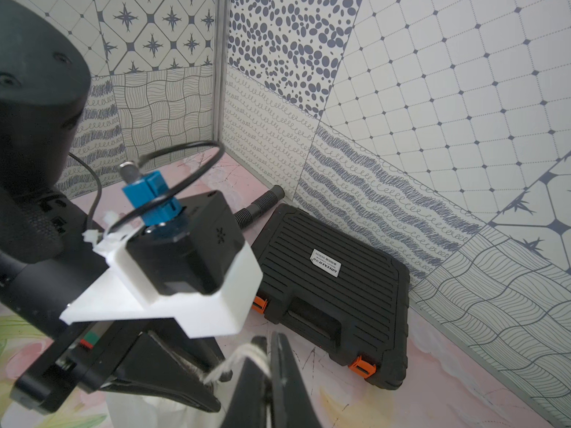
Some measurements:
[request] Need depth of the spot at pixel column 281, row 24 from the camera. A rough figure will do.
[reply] 0.61 m.
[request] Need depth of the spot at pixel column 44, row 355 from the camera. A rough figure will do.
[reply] 0.10 m.
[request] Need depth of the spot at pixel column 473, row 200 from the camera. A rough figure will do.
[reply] 0.51 m.
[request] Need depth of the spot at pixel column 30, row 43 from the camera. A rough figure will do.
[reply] 0.09 m.
